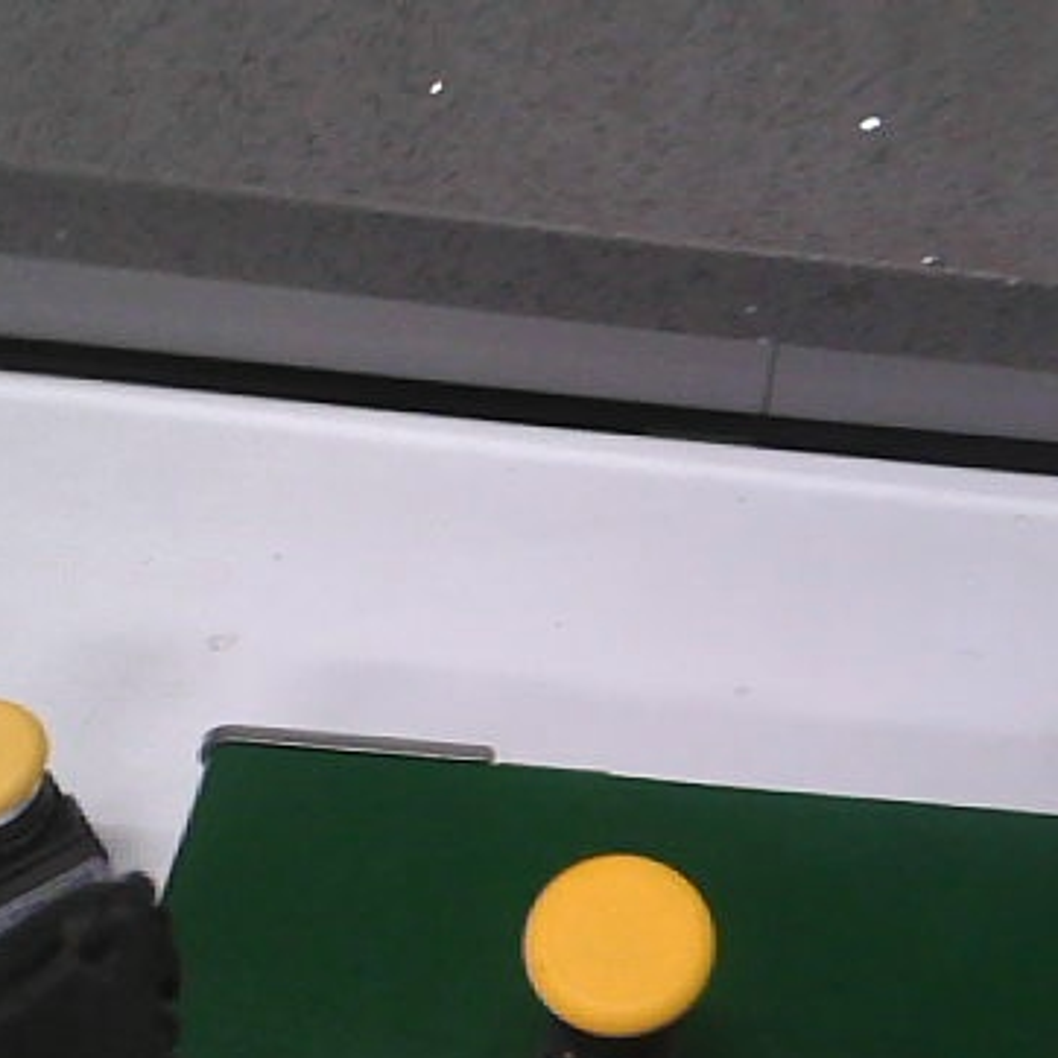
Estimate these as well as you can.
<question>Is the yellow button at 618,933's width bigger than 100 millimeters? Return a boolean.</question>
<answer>false</answer>
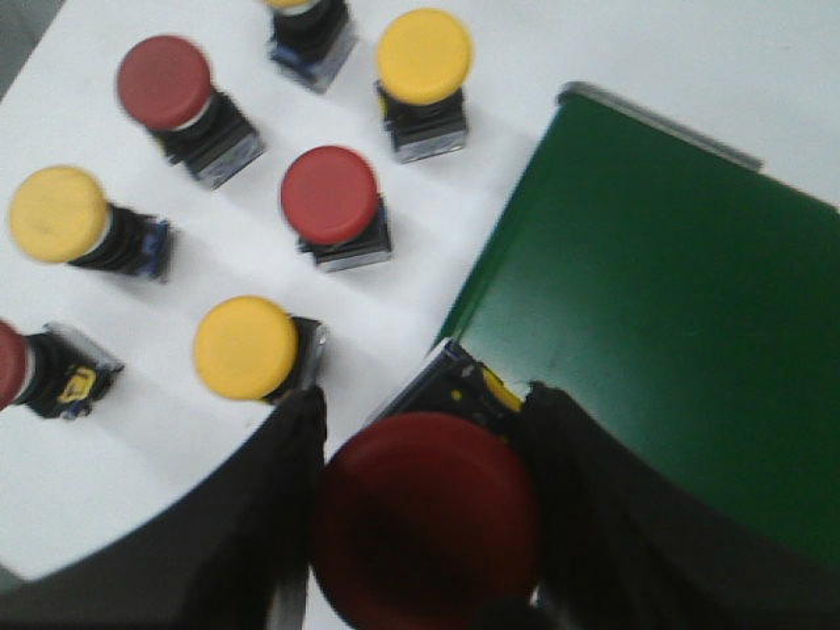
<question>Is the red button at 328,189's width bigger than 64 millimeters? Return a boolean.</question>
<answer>false</answer>
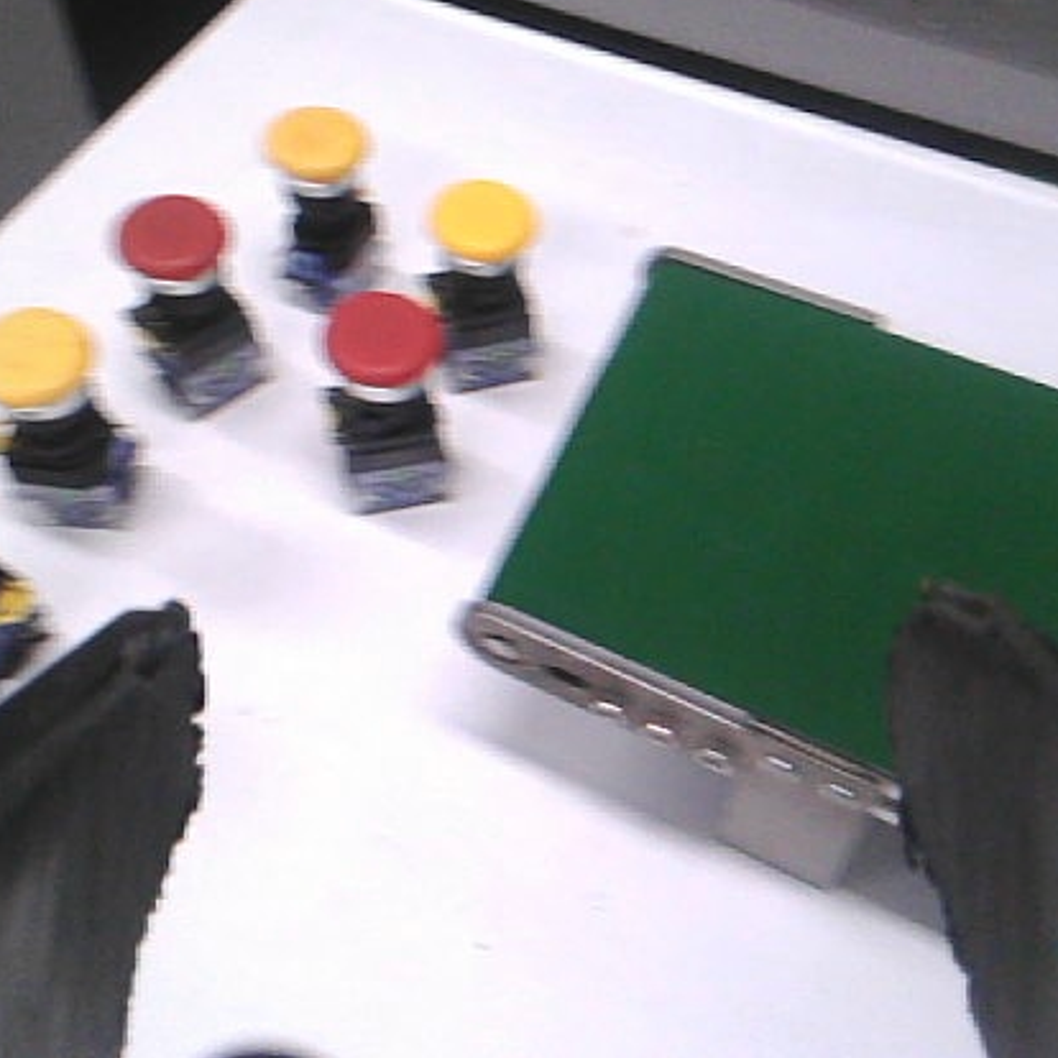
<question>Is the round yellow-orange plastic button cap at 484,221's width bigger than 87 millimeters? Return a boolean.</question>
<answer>false</answer>
